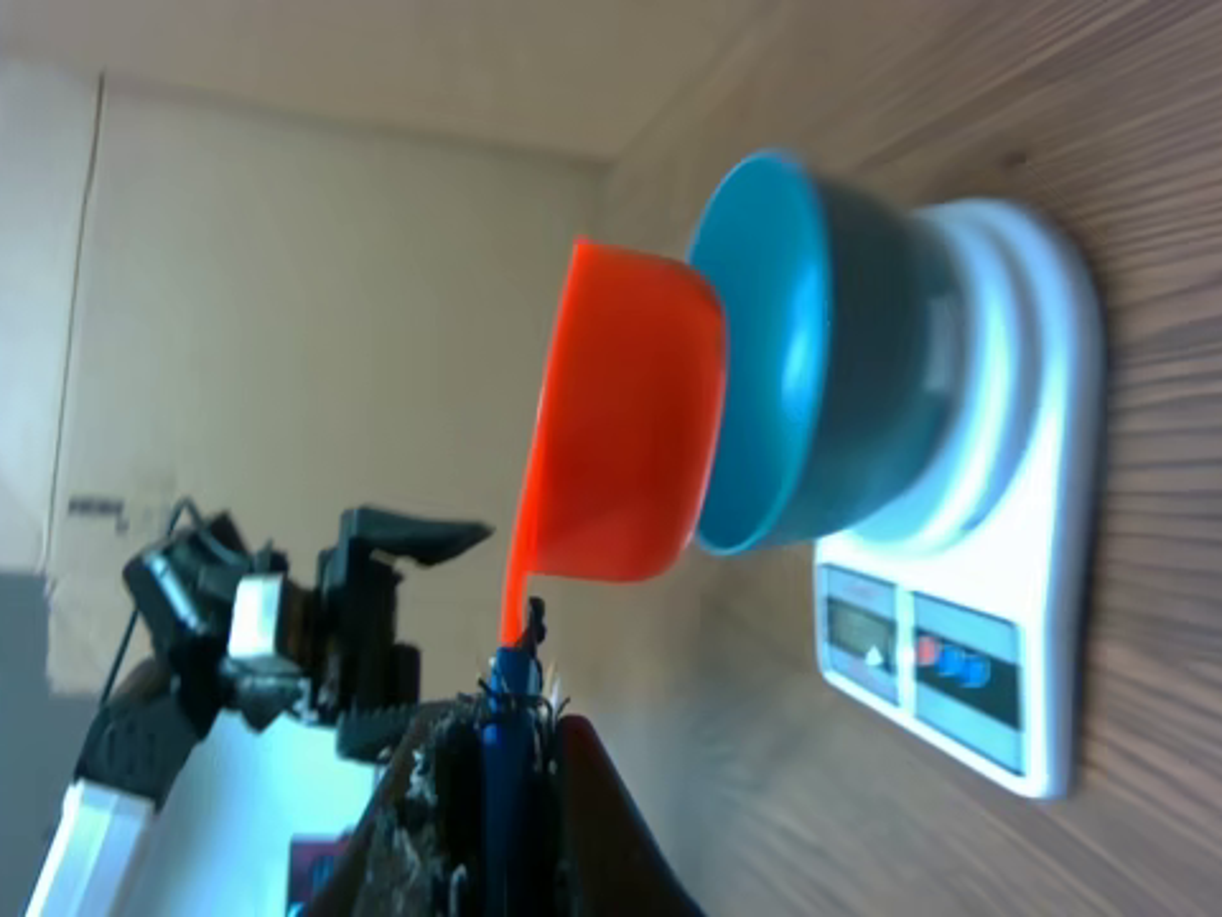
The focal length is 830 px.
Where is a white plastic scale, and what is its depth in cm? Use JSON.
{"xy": [953, 576], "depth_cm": 32.0}
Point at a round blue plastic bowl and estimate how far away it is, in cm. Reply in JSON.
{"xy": [823, 268], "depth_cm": 27.5}
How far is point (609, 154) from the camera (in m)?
1.032
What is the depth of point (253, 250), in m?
1.032
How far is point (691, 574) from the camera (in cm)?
66.9
